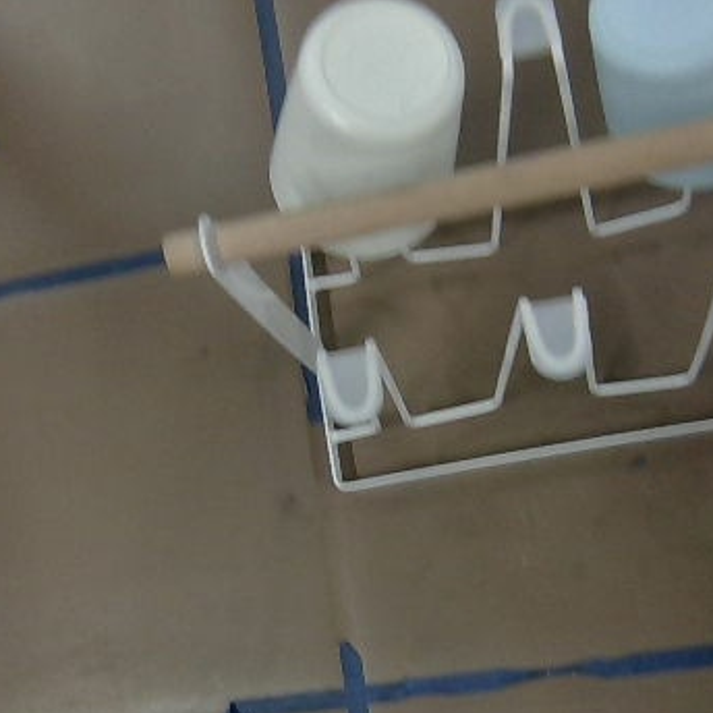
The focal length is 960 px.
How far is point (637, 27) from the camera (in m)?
0.37
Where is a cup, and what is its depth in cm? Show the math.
Pixel: (374, 98)
Edges: (284, 101), (461, 101)
Apparent size = 461 - 284 = 177 px
Physical size: about 6.6 cm
Distance from the camera = focal length * physical size / apparent size = 960 * 6.6 / 177 = 35.8 cm
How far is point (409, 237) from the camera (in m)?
0.35
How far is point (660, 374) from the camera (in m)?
0.43
